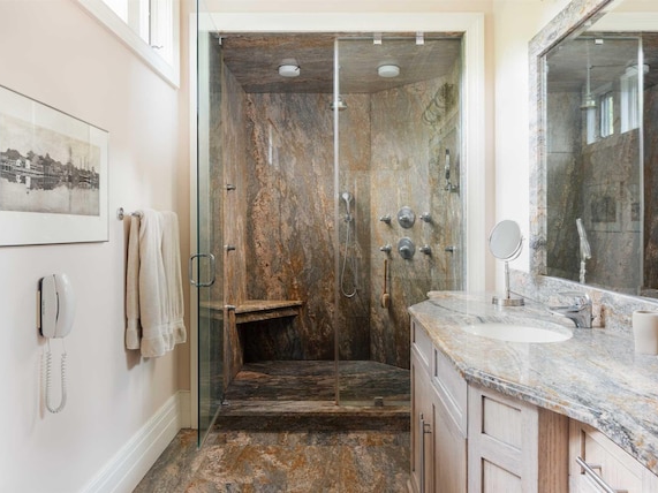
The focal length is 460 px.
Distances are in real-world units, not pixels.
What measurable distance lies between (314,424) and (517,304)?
4.91 feet

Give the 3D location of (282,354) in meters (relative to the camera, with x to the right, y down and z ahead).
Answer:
(-0.43, 1.00, 4.34)

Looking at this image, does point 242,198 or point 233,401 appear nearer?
point 233,401

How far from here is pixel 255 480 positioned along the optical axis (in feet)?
7.66

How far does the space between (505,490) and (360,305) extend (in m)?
2.31

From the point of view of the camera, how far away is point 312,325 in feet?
14.3

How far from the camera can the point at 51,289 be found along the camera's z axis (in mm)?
1600

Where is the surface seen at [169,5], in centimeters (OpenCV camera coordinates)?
(-94, -143, 277)

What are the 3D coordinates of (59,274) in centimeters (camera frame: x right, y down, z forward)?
(-94, 10, 165)

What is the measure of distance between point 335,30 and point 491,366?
2371 millimetres

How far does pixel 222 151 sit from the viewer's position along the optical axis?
10.5 ft

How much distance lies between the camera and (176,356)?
2.91m

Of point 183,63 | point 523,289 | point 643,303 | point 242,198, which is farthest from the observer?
point 242,198

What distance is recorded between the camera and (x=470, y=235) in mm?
2892

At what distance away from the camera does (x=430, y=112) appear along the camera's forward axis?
321 centimetres

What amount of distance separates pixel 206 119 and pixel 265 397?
1853 mm

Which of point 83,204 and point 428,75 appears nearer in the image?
point 83,204

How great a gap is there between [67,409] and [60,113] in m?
1.10

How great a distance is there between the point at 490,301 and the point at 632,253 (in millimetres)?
821

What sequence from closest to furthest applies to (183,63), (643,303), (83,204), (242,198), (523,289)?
(643,303)
(83,204)
(523,289)
(183,63)
(242,198)

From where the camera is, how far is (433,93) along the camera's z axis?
10.3 feet

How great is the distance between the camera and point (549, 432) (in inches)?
39.7

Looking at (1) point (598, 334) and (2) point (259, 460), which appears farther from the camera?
(2) point (259, 460)
